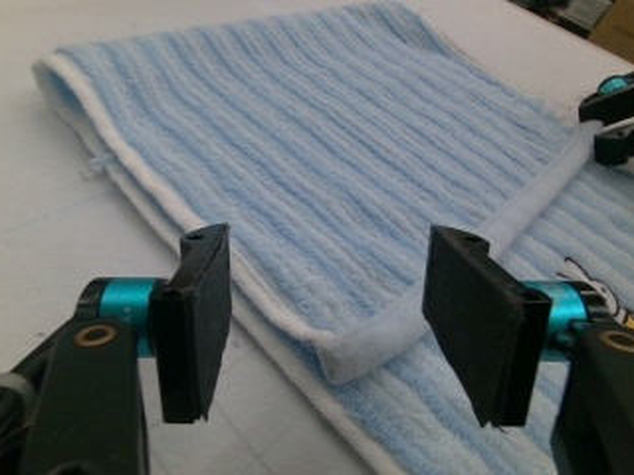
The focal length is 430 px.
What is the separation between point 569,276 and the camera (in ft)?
0.652

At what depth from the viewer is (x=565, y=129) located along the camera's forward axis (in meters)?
0.305

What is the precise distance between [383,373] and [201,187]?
0.098 metres

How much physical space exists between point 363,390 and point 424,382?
0.073 ft

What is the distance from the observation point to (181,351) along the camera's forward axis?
2.68 inches

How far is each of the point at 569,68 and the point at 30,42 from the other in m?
0.421

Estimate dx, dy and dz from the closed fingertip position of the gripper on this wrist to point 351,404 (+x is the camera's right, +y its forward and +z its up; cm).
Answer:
(0.8, 1.4, -4.2)

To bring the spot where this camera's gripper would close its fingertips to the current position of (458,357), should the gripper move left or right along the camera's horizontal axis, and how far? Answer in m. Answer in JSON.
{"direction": "right", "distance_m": 0.026}

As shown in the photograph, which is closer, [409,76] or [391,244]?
[391,244]

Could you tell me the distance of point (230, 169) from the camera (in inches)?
7.19

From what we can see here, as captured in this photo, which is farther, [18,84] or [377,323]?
[18,84]

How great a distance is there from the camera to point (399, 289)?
0.538ft

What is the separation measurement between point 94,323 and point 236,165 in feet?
0.420

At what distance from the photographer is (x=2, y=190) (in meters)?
0.142

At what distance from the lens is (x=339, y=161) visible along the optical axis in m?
0.209

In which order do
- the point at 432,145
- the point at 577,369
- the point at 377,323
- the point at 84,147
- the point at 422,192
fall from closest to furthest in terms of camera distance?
the point at 577,369 < the point at 377,323 < the point at 84,147 < the point at 422,192 < the point at 432,145

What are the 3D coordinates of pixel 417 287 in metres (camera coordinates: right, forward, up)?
(0.037, 0.163, -0.019)

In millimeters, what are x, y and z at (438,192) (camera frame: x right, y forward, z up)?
(59, 213, 22)

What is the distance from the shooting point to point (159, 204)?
0.519 ft

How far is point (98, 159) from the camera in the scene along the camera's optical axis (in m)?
0.163

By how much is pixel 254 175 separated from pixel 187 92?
6.4 centimetres

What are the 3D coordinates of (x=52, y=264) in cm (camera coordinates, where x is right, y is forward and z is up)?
(-8.4, 13.0, -0.8)

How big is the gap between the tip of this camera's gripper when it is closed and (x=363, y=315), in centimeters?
4.5

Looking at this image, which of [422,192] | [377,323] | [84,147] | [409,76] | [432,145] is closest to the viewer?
[377,323]

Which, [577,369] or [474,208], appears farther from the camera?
[474,208]

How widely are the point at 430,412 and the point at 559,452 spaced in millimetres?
68

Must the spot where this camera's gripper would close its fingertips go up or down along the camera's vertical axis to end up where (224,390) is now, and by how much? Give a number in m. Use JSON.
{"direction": "down", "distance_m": 0.036}
